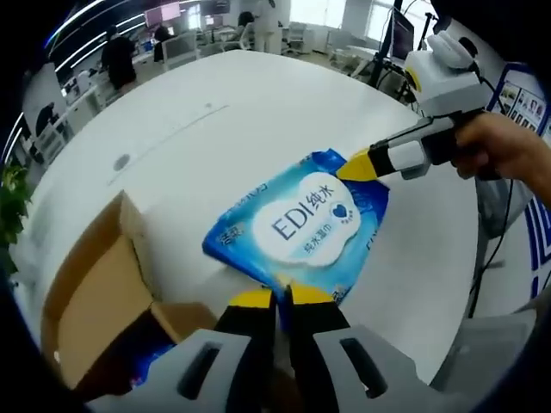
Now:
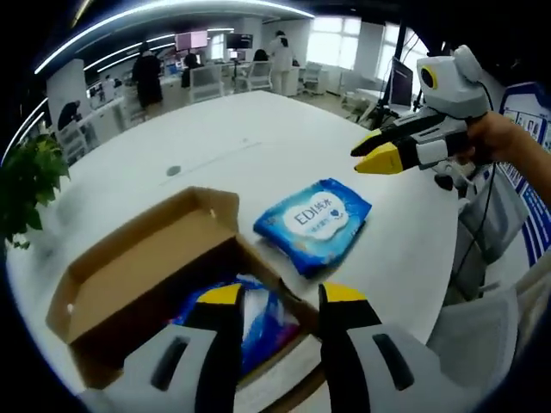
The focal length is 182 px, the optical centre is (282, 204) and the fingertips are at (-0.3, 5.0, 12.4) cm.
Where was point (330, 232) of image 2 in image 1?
[336, 250]
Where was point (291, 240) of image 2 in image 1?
[268, 272]
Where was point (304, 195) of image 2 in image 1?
[287, 181]
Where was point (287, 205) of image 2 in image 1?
[259, 201]
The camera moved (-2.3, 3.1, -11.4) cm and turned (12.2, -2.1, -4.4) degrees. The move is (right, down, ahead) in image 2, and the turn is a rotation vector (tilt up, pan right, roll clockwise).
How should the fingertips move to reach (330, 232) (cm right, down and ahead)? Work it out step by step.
In image 1: (336, 250)
Lens distortion: small
Without the rotation = (336, 250) rotated by (-12.2, 2.1, 4.4) degrees = (343, 300)
Disparity in y = 300 - 232 = 68 px
Pixels from centre = 300 - 204 = 96 px
Depth = (focal length * move down - pixels from centre * move ahead) / disparity = (182 * 3.1 - 96 * (-11.4)) / 68 = (564.2 - (-1094.4)) / 68 = 1658.6 / 68 = 24.4 cm
Right of the camera: about 6.6 cm
Down from the camera: about 3.8 cm
Offset = (right, down, depth) - fingertips = (6.6, 3.8, 24.4) - (-0.3, 5.0, 12.4) = (6.9, -1.2, 12.0) cm
If I closed now, would that point be between the fingertips? no
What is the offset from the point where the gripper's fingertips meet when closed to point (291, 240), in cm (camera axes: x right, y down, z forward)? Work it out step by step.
In image 1: (268, 272)
Lens distortion: small
Without the rotation = (268, 272) rotated by (-12.2, 2.1, 4.4) degrees = (266, 319)
Disparity in y = 319 - 240 = 79 px
Pixels from centre = 319 - 204 = 115 px
Depth = (focal length * move down - pixels from centre * move ahead) / disparity = (182 * 3.1 - 115 * (-11.4)) / 79 = (564.2 - (-1311)) / 79 = 1875.2 / 79 = 23.7 cm
Right of the camera = (x - centre x) * depth / focal length = (291 - 282) * 23.7 / 182 = 1.2 cm
Down from the camera = (y - centre y) * depth / focal length = (240 - 204) * 23.7 / 182 = 4.7 cm
Offset = (right, down, depth) - fingertips = (1.2, 4.7, 23.7) - (-0.3, 5.0, 12.4) = (1.5, -0.3, 11.3) cm
If I closed now, would that point be between the fingertips? no
